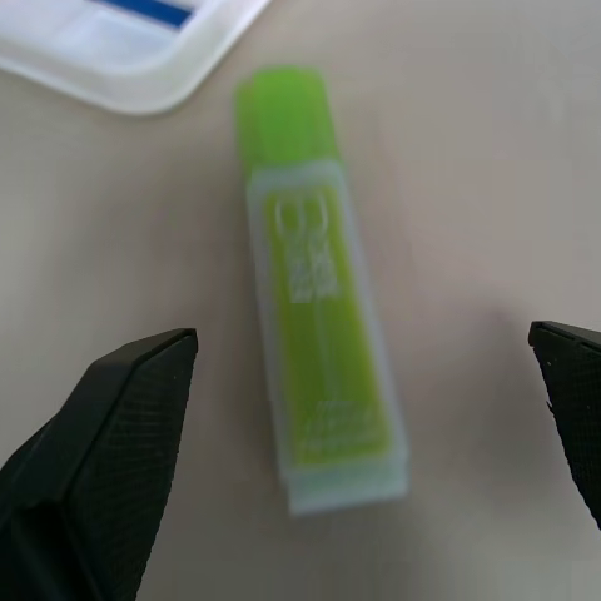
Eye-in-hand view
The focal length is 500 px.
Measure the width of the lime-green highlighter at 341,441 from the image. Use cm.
2.6 centimetres.
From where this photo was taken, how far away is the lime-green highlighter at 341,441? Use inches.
3.8 inches.
